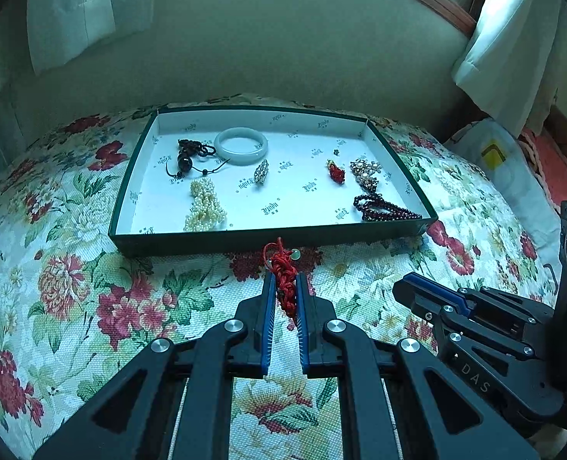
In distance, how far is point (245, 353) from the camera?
0.234 feet

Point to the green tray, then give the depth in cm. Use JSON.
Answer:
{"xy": [271, 236], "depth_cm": 19.1}

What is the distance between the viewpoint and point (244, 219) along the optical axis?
22.8 centimetres

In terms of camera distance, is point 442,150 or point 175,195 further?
point 442,150

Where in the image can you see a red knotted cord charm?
[282, 272]

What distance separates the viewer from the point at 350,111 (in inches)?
19.08

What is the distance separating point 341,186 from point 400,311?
6.36 inches

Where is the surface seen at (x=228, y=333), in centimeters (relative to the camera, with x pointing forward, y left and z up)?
(7.6, 1.9, -3.6)

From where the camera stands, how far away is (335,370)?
0.221ft

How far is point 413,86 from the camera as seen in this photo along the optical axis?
0.499 m

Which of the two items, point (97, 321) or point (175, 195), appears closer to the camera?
point (97, 321)

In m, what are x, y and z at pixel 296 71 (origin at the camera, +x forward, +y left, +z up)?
(0.424, -0.026, 0.335)

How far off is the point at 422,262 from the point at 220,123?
321mm

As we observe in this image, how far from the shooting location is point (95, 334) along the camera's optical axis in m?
0.134

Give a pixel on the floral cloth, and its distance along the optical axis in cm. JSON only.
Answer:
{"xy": [93, 301], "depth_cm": 15.0}

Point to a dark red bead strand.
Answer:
(383, 208)

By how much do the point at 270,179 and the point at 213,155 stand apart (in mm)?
81

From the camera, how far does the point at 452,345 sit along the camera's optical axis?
0.085m

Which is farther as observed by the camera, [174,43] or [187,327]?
[174,43]

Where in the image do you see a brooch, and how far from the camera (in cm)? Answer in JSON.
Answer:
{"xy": [261, 172], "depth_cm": 25.6}

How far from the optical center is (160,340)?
69mm

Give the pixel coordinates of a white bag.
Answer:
(495, 158)

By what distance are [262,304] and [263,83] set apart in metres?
0.474
